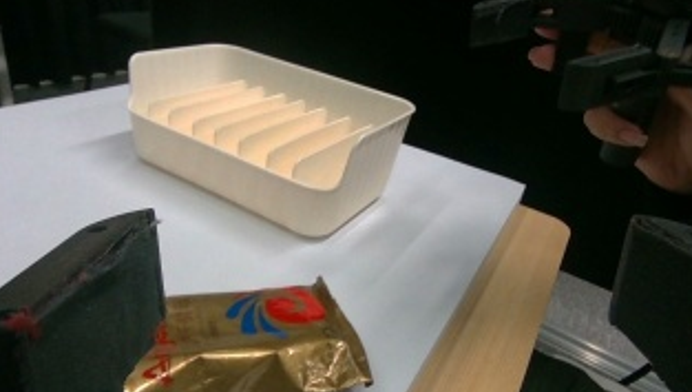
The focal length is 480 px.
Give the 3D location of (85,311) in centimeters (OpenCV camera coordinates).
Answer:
(-3.5, 1.5, 6.3)

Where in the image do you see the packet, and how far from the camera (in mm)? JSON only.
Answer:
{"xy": [239, 353], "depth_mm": 232}

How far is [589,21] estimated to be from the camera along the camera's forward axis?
11.28 inches

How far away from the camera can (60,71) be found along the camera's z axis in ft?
7.983

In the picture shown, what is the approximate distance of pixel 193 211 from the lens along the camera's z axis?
1.284 feet

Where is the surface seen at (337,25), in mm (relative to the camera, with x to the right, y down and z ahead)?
(-22, -423, 1213)

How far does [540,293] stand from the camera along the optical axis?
40.7 cm

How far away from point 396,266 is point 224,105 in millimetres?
225

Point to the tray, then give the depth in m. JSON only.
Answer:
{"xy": [268, 138], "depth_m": 0.405}

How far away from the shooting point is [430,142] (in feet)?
3.756

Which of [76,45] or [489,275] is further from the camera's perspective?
[76,45]

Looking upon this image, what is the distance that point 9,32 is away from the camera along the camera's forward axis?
7.191 feet

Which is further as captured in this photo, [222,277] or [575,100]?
[222,277]

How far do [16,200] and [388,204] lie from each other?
30.7cm

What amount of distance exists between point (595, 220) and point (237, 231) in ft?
3.134

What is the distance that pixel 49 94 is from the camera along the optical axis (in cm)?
232.0

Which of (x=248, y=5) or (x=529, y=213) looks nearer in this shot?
(x=529, y=213)

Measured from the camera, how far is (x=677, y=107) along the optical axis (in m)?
0.297

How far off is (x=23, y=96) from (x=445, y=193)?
95.14 inches
